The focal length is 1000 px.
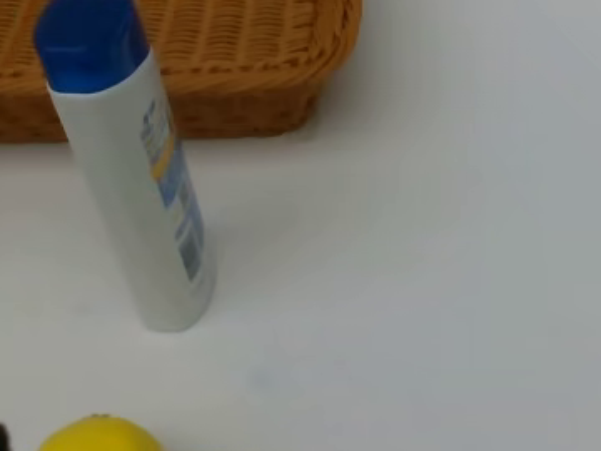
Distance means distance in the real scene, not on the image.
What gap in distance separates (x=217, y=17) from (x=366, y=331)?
0.261m

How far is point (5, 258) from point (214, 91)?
138 millimetres

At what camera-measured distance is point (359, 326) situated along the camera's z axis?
1.521 feet

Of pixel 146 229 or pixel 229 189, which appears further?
pixel 229 189

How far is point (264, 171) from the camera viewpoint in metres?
0.540

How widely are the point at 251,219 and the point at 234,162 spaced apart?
4.4cm

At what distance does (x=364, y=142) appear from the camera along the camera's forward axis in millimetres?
545

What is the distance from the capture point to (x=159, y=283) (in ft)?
1.466

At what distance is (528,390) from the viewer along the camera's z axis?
43.0 centimetres

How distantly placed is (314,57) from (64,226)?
6.23 inches

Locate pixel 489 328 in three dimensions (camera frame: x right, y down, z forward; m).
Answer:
(0.086, 0.046, 0.453)

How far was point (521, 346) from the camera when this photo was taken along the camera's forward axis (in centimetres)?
44.5

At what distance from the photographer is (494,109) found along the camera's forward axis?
55.0 cm

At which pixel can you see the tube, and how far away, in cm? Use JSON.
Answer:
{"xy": [126, 161], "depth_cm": 39.1}

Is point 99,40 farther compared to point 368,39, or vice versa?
point 368,39

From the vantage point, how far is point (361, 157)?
53.7 centimetres

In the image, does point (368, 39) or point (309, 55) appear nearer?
point (309, 55)

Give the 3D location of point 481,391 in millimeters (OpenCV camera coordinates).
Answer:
(78, 71, 432)
